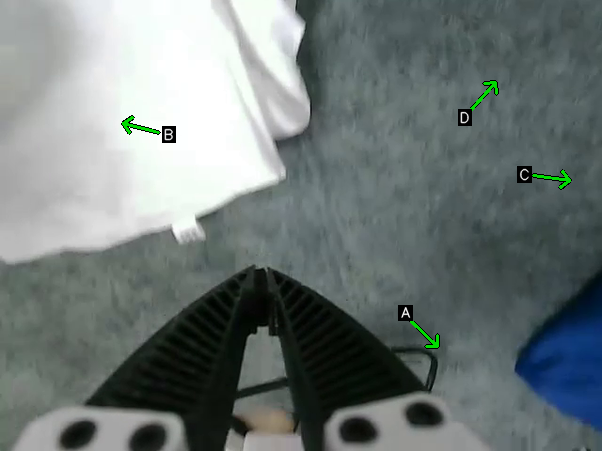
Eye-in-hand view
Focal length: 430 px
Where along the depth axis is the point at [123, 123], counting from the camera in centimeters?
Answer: 18.8 cm
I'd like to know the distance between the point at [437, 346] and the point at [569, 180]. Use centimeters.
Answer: 10.7 cm
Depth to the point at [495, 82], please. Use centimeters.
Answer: 17.7 cm
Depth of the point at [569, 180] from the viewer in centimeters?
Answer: 19.1 cm
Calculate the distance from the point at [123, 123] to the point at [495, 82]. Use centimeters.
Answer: 15.8 cm
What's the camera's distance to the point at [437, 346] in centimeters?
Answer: 23.5 cm
